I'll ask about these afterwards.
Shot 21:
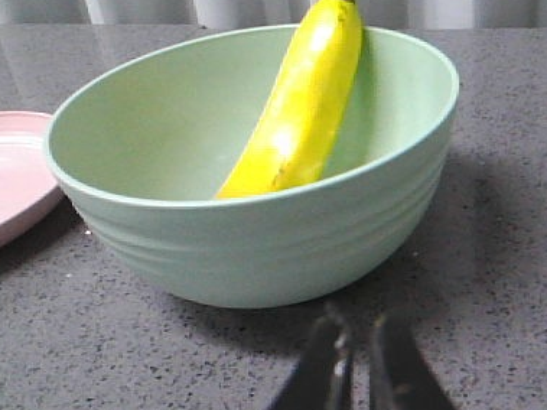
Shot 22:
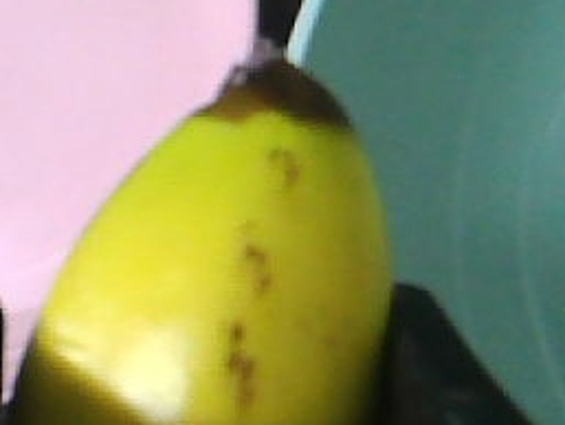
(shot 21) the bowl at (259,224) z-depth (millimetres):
270
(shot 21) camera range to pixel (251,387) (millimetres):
314
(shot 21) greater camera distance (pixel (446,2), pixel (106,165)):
pixel (446,2)
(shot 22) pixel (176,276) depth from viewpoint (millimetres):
94
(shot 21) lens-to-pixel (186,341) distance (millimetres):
348
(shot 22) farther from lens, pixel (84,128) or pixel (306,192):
pixel (84,128)
